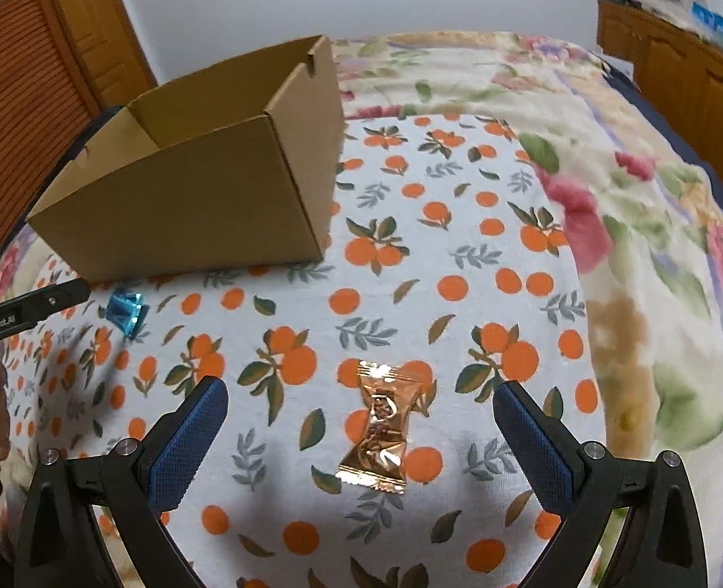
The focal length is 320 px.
[request] How much deeper does the spot at pixel [371, 65] sit in the image than the spot at pixel [339, 424]? Answer in centimetres. A rough figure will do. Don't use digits.
[reply] forty-one centimetres
[request] distance camera the spot at pixel [451, 209]
Answer in centimetres. A rough figure will do. Don't use digits.
[reply] twenty-five centimetres
[request] How far are the spot at pixel [371, 65] and the spot at pixel [145, 261] from each other? Answer in centimetres. A rough figure will do. Don't use digits.
[reply] sixty-four centimetres
[request] How far away does the spot at pixel [612, 404] sit from the point where this was shot? Answer in centimetres. A rough figure will do. Don't use digits.
[reply] fifteen centimetres
[request] At what distance from the camera does the spot at pixel [155, 436] appear? Answer in centimetres. A rough figure will do. Don't use digits.
[reply] seven centimetres
[request] Give me the range from the camera to the spot at pixel [145, 261]. Answer in centimetres. A rough figure will do. Don't use digits.
[reply] twenty-four centimetres
